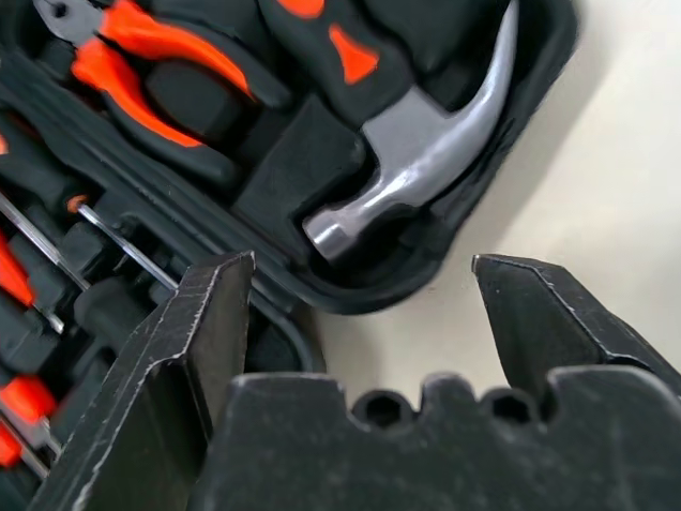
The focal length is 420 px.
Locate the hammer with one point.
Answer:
[419,159]

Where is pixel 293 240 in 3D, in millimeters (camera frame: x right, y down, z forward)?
(-16, -5, 148)

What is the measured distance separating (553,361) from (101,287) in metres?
0.16

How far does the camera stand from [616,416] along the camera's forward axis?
0.155 feet

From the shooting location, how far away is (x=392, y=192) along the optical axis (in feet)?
0.47

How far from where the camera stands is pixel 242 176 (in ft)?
0.53

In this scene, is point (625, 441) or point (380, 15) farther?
point (380, 15)

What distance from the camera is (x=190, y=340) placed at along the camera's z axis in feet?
0.20

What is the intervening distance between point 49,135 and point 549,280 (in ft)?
0.66

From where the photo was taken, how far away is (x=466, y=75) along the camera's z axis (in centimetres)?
15.4

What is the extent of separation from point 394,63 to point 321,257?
0.07 m

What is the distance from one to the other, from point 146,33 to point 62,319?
0.403 feet

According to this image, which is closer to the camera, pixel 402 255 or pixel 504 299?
pixel 504 299

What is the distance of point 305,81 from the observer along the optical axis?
163 millimetres

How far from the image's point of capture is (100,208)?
0.569 feet

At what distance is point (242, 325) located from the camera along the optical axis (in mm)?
96

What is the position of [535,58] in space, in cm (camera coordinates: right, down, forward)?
(6.8, -6.9, 14.7)

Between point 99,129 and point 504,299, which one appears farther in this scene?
point 99,129
